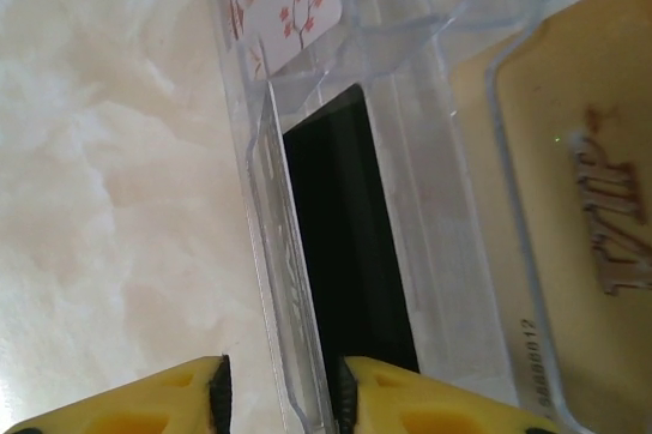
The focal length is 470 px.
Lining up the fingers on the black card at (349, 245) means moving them 0.015 meters to the right and 0.016 meters up.
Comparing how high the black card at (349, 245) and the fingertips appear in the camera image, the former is higher.
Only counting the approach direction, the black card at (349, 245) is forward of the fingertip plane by 0.025 meters.
